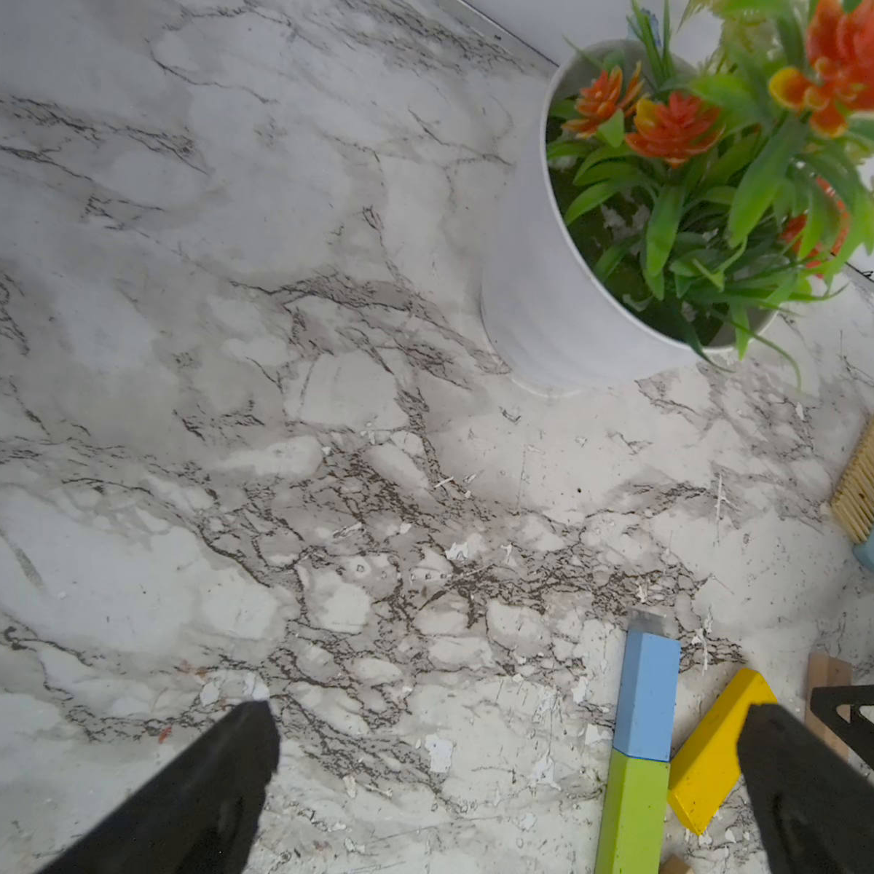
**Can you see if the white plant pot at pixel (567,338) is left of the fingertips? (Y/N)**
N.

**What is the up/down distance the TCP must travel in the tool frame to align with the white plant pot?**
31 mm up.

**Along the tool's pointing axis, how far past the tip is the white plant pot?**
146 mm.

